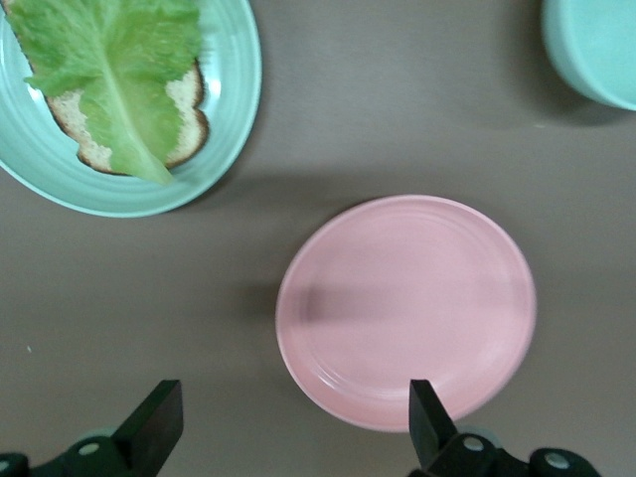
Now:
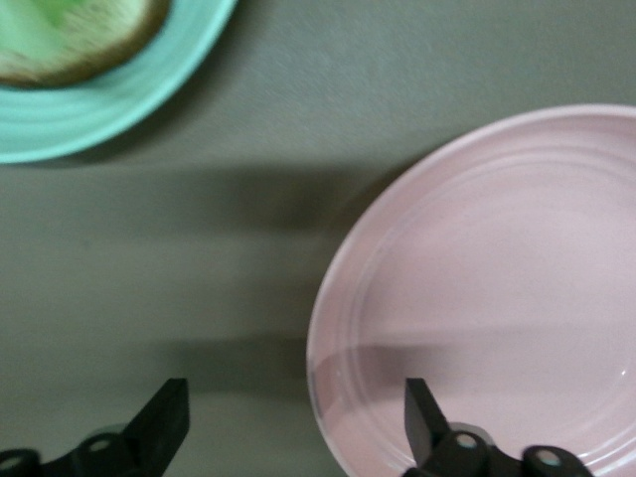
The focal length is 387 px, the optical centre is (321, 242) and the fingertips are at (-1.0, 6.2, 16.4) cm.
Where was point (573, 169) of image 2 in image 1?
[434, 223]
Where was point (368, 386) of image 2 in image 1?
[309, 313]
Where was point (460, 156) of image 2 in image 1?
[375, 209]
